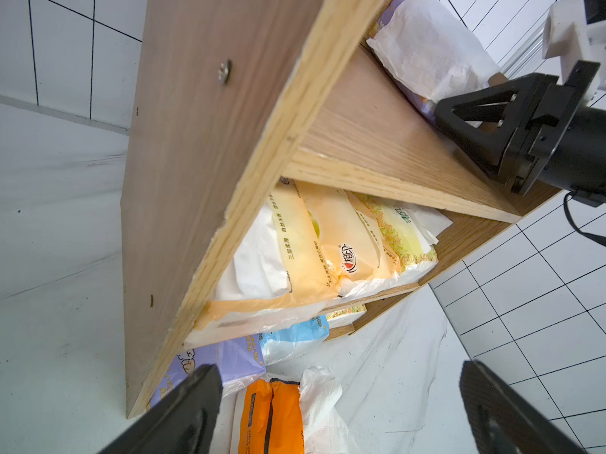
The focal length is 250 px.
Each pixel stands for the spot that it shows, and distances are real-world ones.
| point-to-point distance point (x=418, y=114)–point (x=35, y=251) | 42 centimeters |
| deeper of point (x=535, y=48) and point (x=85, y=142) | point (x=535, y=48) |
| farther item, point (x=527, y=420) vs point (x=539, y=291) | point (x=539, y=291) |
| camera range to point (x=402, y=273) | 27 centimeters |
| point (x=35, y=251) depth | 31 centimeters |
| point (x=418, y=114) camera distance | 22 centimeters |
